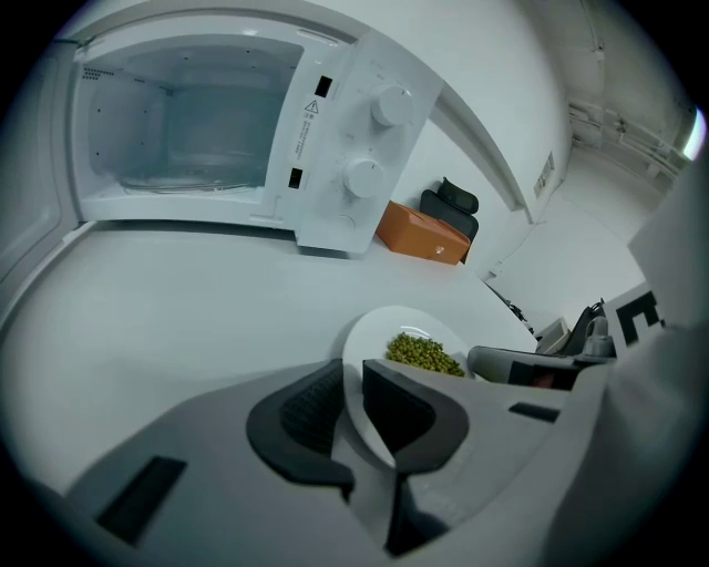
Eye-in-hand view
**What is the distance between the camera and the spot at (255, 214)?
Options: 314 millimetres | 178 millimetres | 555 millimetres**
178 millimetres

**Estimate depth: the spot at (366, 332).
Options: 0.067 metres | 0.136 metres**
0.136 metres

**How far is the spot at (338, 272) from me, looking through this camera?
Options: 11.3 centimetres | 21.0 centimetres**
21.0 centimetres

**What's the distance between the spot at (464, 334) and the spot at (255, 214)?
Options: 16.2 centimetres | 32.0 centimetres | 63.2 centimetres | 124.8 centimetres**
32.0 centimetres

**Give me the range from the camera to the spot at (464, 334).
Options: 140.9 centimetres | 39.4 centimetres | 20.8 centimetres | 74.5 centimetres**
20.8 centimetres

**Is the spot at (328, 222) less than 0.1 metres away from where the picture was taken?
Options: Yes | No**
No

